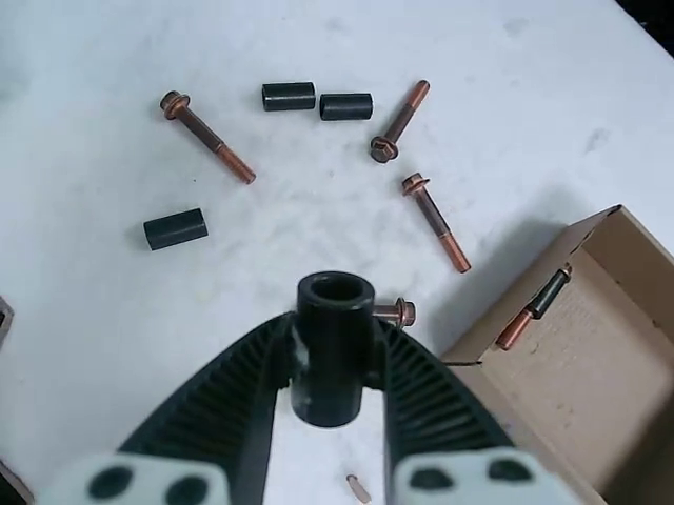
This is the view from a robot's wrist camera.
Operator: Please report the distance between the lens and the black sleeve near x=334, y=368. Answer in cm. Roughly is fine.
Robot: 12 cm or so.
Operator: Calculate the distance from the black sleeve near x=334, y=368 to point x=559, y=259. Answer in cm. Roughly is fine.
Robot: That's roughly 22 cm.
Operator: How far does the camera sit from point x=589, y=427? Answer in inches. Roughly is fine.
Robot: It's about 12 in away.
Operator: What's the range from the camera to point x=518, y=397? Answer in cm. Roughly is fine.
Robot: That's 31 cm.
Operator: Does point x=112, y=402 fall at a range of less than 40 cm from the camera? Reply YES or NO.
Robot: YES
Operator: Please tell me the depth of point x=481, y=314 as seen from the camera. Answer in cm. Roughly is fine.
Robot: Approximately 32 cm.
